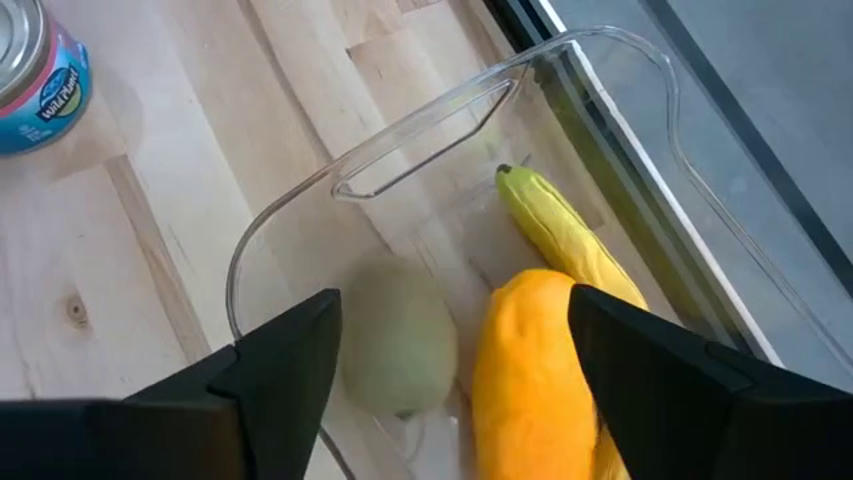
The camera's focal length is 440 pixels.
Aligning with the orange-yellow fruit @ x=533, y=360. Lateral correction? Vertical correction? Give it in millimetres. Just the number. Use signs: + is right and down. (34, 54)
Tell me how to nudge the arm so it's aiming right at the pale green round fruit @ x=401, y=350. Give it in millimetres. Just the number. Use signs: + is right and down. (-22, 76)
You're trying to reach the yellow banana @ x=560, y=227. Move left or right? right
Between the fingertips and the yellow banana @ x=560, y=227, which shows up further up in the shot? the yellow banana @ x=560, y=227
